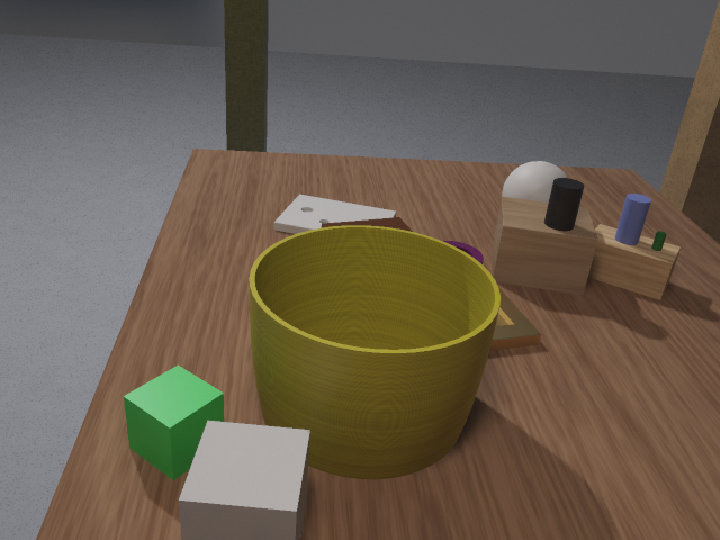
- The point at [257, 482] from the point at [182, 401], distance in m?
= 0.08
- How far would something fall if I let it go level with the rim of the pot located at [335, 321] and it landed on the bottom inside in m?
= 0.09
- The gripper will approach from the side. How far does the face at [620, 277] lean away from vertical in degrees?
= 0
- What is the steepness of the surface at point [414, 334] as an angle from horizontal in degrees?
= 82
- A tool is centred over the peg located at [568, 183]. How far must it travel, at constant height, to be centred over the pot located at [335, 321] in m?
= 0.24
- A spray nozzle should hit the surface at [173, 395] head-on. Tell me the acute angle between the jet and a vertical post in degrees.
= 0
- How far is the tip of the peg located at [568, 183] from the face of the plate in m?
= 0.04
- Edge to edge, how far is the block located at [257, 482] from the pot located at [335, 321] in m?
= 0.02
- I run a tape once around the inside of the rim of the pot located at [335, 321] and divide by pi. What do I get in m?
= 0.13
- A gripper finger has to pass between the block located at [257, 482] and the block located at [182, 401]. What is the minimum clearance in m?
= 0.02
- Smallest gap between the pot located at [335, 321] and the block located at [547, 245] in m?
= 0.13
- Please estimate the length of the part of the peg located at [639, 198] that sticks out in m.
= 0.04
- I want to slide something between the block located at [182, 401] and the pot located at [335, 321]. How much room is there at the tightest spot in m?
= 0.02
